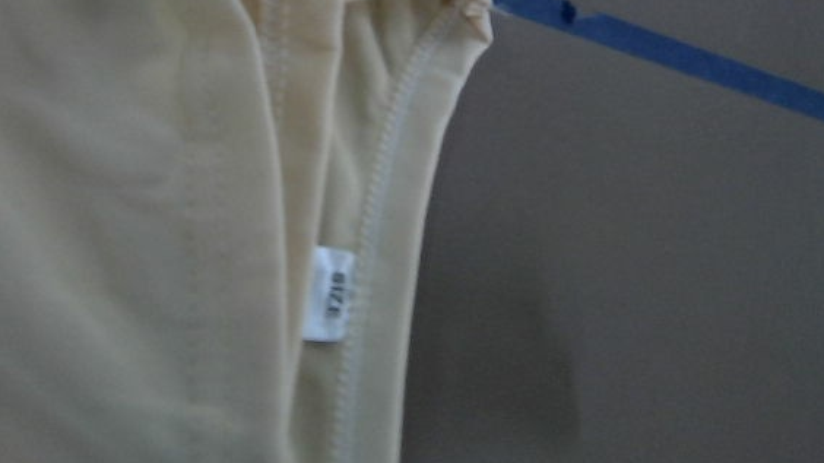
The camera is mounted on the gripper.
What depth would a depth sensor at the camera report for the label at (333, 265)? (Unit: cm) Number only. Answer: 15.3
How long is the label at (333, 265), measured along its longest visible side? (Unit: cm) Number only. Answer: 2.0
